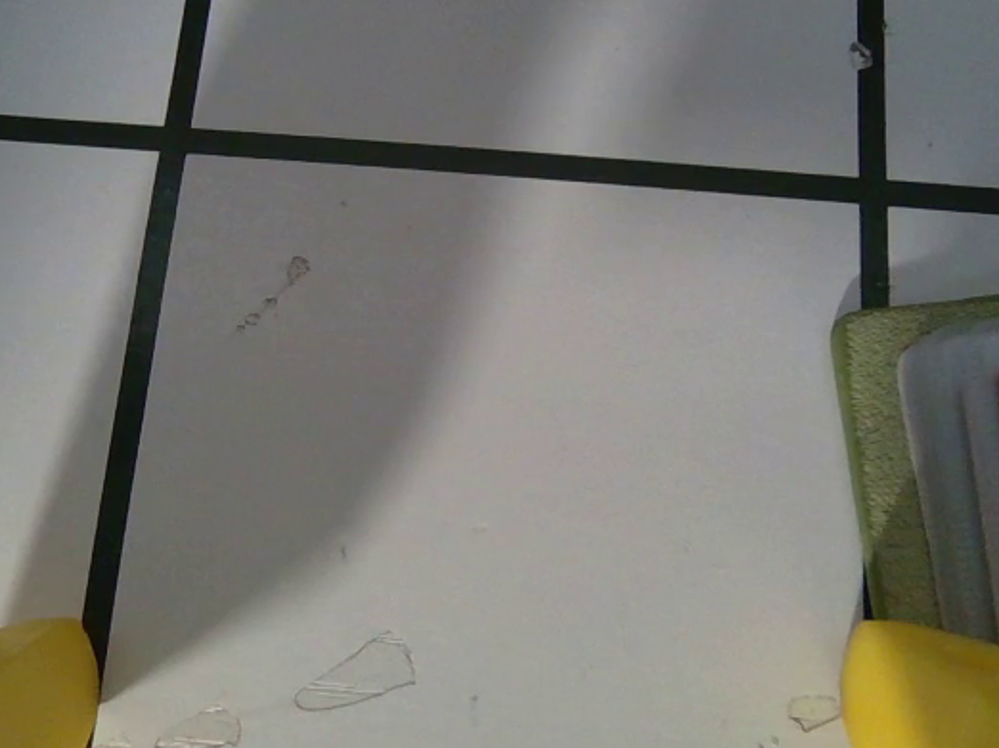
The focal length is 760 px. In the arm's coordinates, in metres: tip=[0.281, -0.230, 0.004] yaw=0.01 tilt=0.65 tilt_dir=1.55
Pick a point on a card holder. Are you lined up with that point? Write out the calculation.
Card holder: pixel (890, 439)
Where the gripper would land if it went straight down: (466, 658)
Offset right in the picture ≈ 0.055 m
Offset up in the picture ≈ 0.027 m
Picture right, in the arm's axes = (cos(yaw), sin(yaw)) = (cos(0.01), sin(0.01)) = (1.000, 0.010)
Picture up, in the arm's axes = (-sin(yaw), cos(yaw)) = (-0.010, 1.000)
Move = offset right × picture right + offset up × picture up = 0.055 × (1.000, 0.010) + 0.027 × (-0.010, 1.000) = (0.055, 0.028) m
New position = tip + move = (0.281, -0.230) + (0.055, 0.028) = (0.336, -0.202) m
Distance to move = √(0.055² + 0.028²) = 0.062 m
Lined up (within 0.02 m)? 0.062 ≥ 0.02, so no
